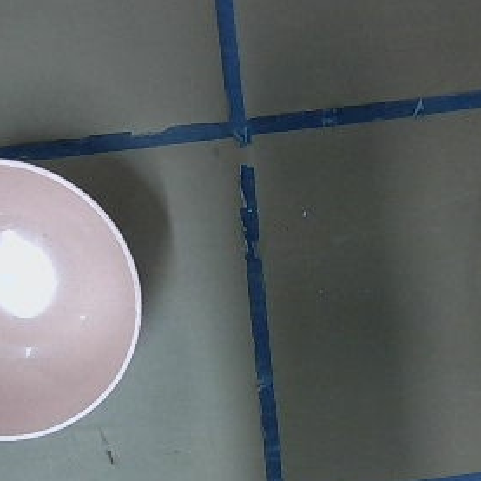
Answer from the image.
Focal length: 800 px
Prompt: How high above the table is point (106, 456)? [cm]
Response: Its height is 0.0 centimetres.

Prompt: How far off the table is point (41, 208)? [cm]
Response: It's 2.1 centimetres up.

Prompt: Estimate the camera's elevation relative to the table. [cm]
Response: It's 47.3 centimetres up.

